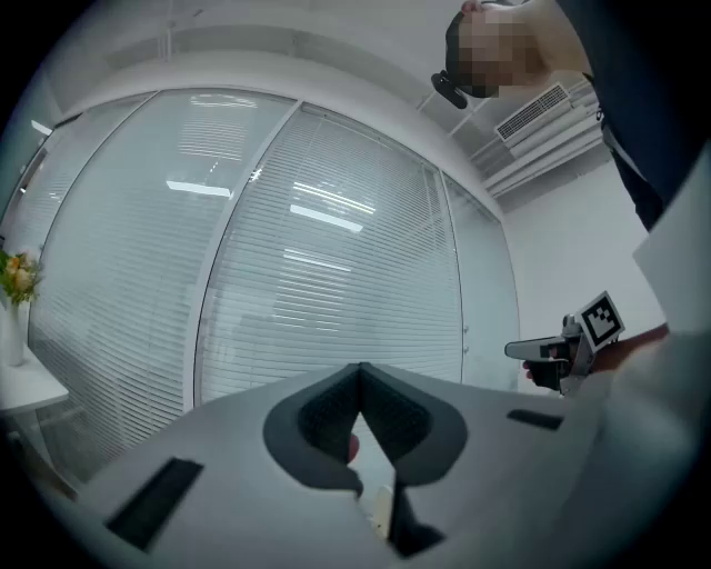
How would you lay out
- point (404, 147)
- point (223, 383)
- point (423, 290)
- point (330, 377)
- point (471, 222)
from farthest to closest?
point (471, 222), point (404, 147), point (423, 290), point (223, 383), point (330, 377)

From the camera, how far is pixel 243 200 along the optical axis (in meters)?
0.427

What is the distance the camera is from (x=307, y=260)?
487 millimetres

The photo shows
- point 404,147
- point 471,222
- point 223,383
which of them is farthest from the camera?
point 471,222

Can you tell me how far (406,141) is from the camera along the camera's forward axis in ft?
2.979

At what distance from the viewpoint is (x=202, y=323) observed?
1.081 ft

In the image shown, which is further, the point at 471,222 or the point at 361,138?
the point at 471,222

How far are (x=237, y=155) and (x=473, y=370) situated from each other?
4.742 ft

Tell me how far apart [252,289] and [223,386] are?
271mm

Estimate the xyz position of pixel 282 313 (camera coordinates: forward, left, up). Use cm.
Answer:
(43.1, 20.1, -8.1)

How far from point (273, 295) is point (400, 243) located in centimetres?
51.2

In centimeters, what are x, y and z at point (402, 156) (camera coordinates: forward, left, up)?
(86.0, -28.2, 78.4)

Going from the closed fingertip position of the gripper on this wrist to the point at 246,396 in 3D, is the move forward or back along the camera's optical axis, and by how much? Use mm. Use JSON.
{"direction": "back", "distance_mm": 51}

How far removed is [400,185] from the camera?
764mm

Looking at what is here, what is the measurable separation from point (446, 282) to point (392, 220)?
1.293 ft

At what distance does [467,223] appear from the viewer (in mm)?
1024

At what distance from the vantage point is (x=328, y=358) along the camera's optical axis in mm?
461

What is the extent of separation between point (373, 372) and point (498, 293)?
1451 millimetres

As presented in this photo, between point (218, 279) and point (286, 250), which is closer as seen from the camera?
point (218, 279)

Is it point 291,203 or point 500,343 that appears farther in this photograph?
point 500,343

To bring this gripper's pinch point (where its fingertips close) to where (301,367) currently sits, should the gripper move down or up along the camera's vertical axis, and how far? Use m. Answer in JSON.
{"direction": "down", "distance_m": 0.177}

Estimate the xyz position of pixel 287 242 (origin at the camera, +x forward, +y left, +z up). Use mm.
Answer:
(471, 206, 123)

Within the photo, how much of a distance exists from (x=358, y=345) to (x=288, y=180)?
0.602 m

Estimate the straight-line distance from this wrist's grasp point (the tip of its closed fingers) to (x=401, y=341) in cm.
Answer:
51.9

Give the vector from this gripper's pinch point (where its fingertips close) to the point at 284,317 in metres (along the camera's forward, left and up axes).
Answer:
(0.322, 0.203, -0.037)

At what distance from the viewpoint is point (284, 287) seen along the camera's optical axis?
447 millimetres

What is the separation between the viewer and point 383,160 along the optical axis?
0.758m
